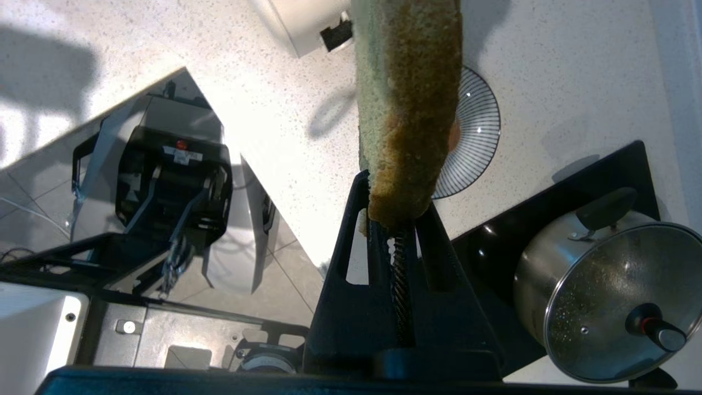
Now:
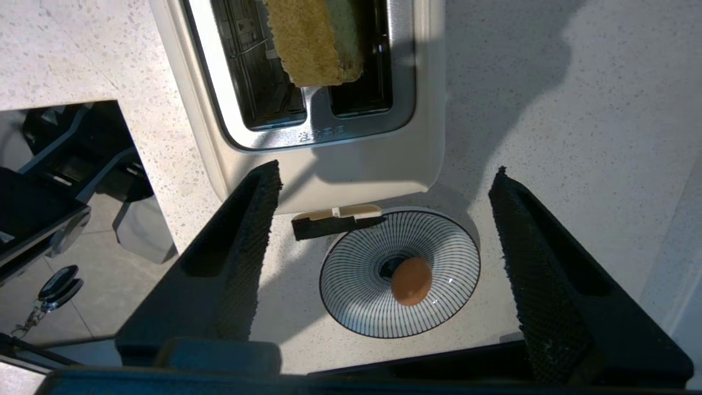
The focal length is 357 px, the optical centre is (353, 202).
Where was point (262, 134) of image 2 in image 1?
out of view
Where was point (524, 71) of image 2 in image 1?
out of view
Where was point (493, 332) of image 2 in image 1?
[544, 174]
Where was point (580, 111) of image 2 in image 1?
out of view
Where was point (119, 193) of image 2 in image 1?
[199, 251]
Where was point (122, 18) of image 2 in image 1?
[173, 4]
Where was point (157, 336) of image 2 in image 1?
on the gripper
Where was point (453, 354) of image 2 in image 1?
[518, 208]
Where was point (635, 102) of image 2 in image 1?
out of view
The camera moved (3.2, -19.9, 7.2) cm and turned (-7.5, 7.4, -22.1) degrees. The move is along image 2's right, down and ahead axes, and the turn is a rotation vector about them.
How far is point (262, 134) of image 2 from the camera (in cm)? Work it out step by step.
Same point in image 1: out of view, so can't triangulate
Estimated depth: about 15.4 cm
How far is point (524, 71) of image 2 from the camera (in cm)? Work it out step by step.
Same point in image 1: out of view, so can't triangulate
Estimated depth: about 32.8 cm
